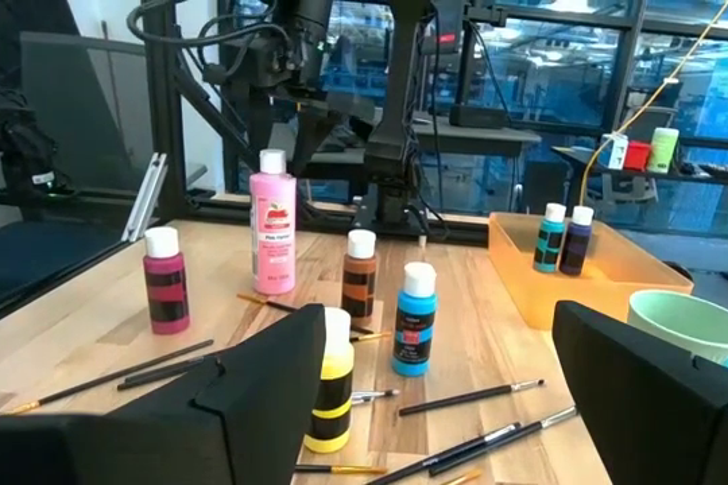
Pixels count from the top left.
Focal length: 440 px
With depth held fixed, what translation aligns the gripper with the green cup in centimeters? Needs 20.9 cm to the right and 12.5 cm down to point at the green cup.
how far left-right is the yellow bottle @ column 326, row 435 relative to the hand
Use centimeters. Roughly 6.5 cm to the left for the yellow bottle @ column 326, row 435.
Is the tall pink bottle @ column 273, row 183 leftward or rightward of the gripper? Should be left.
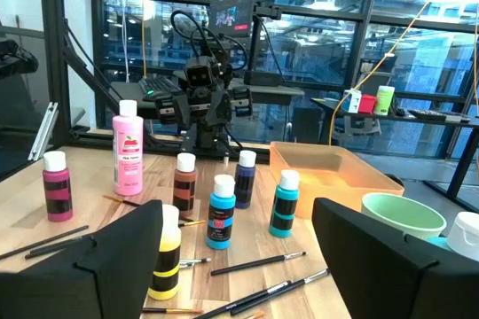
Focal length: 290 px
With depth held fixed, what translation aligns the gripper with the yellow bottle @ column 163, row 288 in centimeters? Needs 6.5 cm to the left and 17.4 cm down to point at the yellow bottle @ column 163, row 288.
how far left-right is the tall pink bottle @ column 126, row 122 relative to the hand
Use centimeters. Roughly 15.6 cm to the left for the tall pink bottle @ column 126, row 122.
